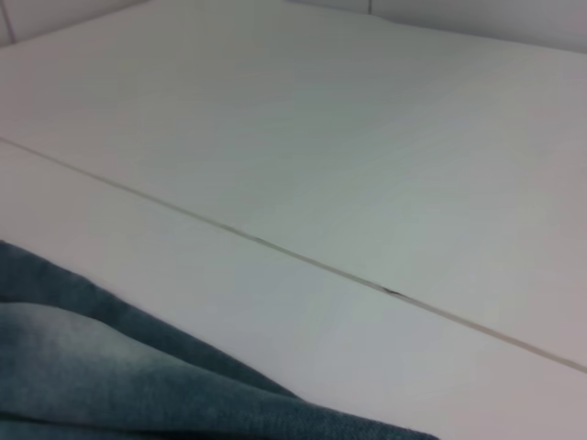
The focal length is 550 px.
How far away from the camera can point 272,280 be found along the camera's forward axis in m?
0.381

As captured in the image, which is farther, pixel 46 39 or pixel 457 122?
pixel 46 39

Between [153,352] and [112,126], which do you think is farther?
[112,126]

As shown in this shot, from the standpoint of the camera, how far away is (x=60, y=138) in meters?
0.570

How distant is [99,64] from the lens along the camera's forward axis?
2.473 ft

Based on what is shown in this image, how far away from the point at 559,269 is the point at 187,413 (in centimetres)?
26.7

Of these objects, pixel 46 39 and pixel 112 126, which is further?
pixel 46 39

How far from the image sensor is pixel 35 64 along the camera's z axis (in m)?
0.753

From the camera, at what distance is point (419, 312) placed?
1.162 feet

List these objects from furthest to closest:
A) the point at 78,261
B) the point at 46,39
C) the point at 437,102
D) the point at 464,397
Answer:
the point at 46,39, the point at 437,102, the point at 78,261, the point at 464,397

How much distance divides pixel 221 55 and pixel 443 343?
57.4 cm

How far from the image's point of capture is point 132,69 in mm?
739

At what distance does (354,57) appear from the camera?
2.507 ft

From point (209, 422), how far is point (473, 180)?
32.1 centimetres

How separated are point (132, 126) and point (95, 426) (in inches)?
14.98

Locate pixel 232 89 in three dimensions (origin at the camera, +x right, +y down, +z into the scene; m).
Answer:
(-0.081, -0.161, 0.676)

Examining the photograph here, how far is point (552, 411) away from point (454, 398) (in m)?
0.050

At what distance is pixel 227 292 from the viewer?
372 millimetres

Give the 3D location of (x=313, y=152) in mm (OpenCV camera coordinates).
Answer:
(13, -67, 539)

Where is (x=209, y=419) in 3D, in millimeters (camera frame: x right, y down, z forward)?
(-44, 98, 277)

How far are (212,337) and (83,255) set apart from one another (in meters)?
0.135

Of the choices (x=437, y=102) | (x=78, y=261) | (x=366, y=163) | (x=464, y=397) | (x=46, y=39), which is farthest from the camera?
(x=46, y=39)

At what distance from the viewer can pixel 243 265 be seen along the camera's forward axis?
1.300 feet
